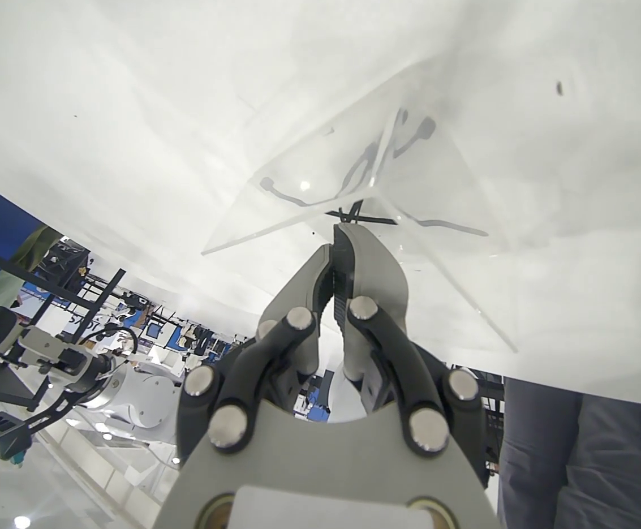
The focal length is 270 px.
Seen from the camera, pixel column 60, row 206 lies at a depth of 284 mm.
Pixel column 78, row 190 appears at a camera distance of 217 mm.
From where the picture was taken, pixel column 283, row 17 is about 59 mm away.
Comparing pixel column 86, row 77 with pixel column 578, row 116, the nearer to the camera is pixel column 578, row 116.
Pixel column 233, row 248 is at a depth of 207 mm.
